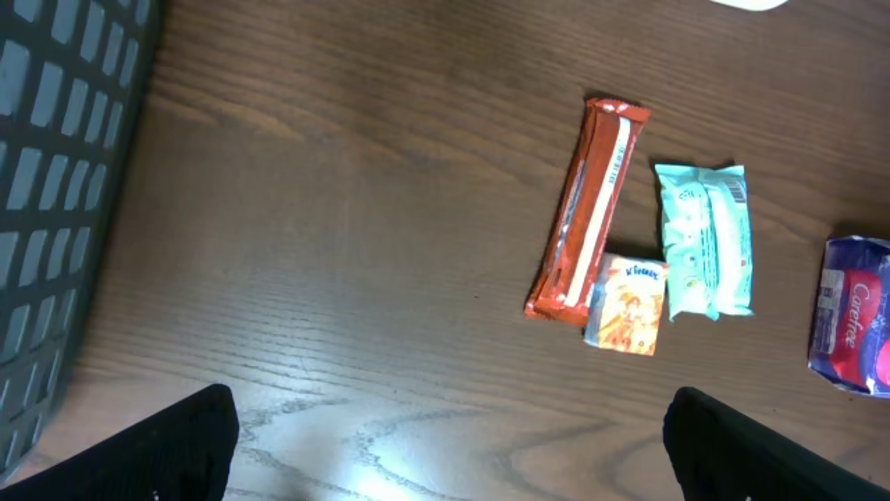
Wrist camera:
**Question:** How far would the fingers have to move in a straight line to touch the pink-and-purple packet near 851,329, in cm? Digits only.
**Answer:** 43.6

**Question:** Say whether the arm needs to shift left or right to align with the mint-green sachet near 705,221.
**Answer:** right

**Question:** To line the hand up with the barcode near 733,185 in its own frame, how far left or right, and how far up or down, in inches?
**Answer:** right: 8.6; down: 1.3

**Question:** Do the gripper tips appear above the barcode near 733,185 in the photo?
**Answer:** no

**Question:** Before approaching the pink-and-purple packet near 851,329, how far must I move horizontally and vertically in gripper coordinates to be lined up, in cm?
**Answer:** right: 33.5; down: 14.9

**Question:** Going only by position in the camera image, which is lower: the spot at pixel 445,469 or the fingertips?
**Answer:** the spot at pixel 445,469

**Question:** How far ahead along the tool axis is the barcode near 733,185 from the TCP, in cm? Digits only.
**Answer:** 25.9

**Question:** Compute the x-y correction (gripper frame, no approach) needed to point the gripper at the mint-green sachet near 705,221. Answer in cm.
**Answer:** right: 19.7; down: 5.8

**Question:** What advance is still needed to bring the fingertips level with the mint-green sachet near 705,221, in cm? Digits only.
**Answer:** 24.8

